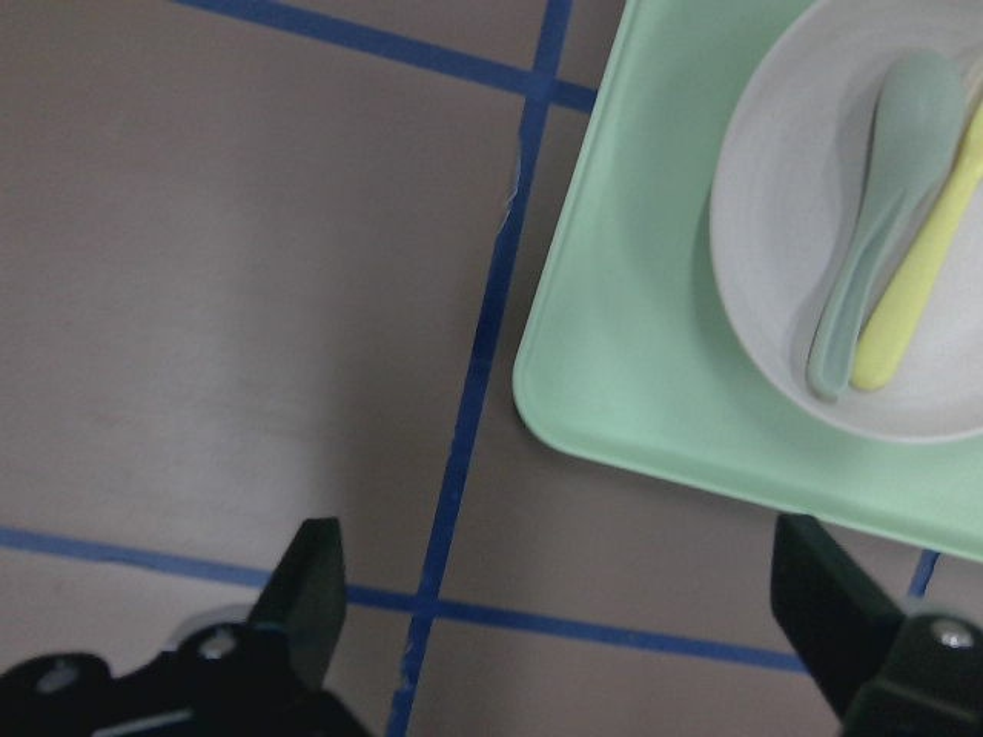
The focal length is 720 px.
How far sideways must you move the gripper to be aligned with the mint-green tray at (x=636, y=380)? Around 4.3 cm right.
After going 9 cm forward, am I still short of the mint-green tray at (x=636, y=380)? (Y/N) Y.
